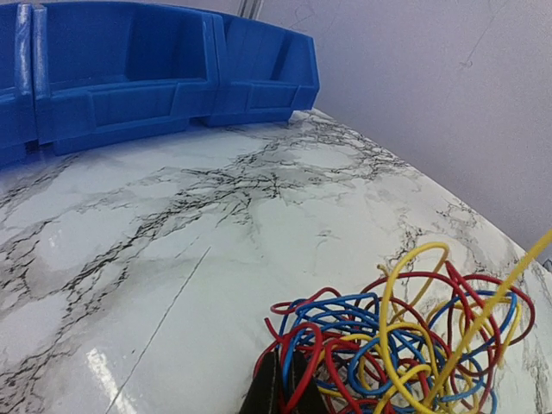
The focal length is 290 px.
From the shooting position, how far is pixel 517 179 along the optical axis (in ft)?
1.085

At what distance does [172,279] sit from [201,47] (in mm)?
194

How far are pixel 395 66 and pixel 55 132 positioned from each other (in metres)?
0.455

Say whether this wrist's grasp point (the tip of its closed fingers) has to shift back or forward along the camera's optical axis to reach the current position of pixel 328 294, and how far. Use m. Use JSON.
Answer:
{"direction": "forward", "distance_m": 0.066}

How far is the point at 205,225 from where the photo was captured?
0.174 m

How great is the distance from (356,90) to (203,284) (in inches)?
17.17

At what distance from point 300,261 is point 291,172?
0.345ft

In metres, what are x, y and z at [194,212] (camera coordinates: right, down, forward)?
(-0.056, 0.000, 0.181)

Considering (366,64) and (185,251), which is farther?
(366,64)

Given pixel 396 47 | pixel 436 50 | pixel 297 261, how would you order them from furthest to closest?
pixel 396 47, pixel 436 50, pixel 297 261

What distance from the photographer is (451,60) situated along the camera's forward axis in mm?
342

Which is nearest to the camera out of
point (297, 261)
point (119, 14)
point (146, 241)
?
point (146, 241)

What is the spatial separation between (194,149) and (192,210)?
0.083 meters

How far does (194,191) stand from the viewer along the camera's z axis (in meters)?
0.197

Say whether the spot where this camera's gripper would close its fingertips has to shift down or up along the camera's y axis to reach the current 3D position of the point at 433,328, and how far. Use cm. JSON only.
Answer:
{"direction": "down", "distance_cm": 2.0}

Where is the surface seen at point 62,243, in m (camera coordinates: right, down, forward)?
(-0.119, 0.017, 0.127)

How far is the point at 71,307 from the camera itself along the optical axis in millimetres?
104

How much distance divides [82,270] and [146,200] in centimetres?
6.7

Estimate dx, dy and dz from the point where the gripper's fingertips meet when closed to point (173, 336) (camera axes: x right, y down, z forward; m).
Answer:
(-0.048, 0.001, 0.021)

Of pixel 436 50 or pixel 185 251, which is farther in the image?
pixel 436 50

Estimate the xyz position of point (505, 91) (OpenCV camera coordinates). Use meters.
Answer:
(0.320, -0.172, 0.305)

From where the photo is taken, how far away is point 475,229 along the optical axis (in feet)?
0.954

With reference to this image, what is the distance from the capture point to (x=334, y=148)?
13.13 inches

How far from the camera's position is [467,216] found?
31.3cm

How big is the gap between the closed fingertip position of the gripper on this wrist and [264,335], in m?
0.037

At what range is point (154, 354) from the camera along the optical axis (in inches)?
4.10
